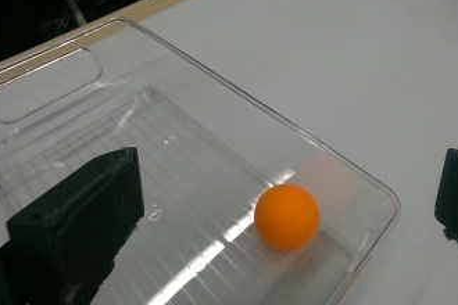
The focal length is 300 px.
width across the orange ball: 1.5 inches
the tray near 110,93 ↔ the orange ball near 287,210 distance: 9.4 inches
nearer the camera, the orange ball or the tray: the orange ball
